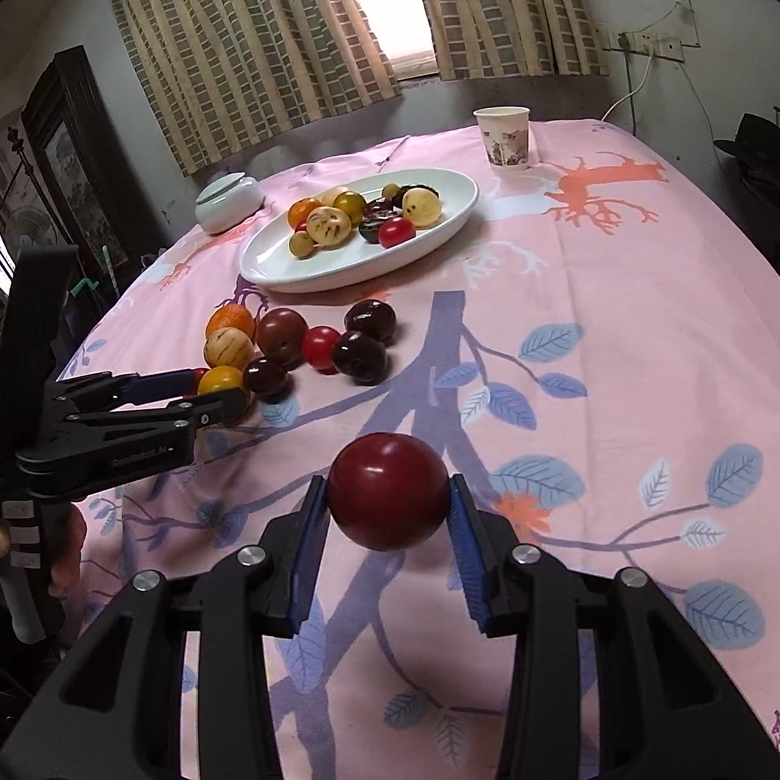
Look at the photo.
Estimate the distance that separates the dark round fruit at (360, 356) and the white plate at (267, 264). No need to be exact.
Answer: around 23 cm
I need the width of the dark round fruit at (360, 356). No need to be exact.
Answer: around 3 cm
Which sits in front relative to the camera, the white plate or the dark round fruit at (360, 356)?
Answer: the dark round fruit
